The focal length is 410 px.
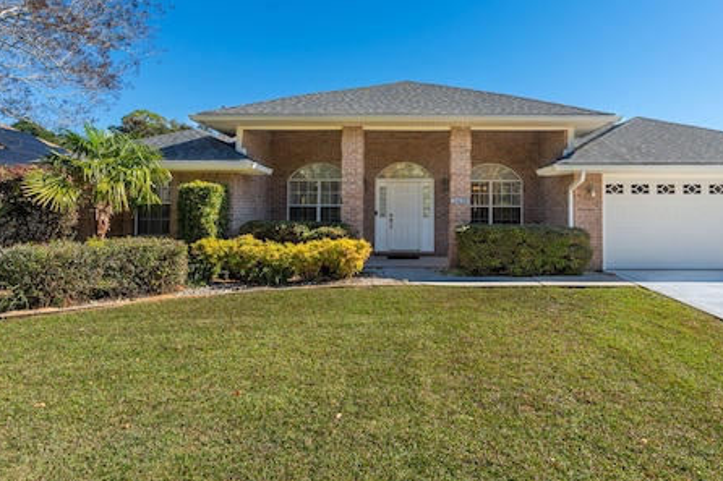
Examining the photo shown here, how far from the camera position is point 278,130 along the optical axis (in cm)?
1250

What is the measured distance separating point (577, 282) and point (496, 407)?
5964 mm

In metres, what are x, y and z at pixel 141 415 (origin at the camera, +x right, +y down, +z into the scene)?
(-1.70, 1.37, 3.60)

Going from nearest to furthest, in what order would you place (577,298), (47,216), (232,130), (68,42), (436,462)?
(436,462) → (577,298) → (68,42) → (47,216) → (232,130)

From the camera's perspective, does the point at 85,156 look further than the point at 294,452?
Yes

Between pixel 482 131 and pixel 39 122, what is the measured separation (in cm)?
1148

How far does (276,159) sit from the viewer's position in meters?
13.9

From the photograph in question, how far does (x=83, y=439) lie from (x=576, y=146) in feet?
40.5

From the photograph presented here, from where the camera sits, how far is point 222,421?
3.41 meters

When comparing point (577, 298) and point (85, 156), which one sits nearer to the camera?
point (577, 298)

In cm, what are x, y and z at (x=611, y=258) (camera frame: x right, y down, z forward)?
(651, 45, 998)

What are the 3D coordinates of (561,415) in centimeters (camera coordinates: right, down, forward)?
(162, 140, 323)

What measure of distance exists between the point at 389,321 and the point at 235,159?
7.09 metres

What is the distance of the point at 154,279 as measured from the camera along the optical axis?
8.27 meters

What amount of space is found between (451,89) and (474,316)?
31.4 feet

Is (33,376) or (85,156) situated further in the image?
(85,156)

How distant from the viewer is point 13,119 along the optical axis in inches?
410

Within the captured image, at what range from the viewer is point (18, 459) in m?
3.08

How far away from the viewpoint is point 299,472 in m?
2.73

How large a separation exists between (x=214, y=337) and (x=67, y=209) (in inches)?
246

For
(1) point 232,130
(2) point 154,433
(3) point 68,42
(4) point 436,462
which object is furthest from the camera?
(1) point 232,130

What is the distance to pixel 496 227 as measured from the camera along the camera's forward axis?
9.49 m

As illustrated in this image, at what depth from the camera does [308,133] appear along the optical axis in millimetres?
13574
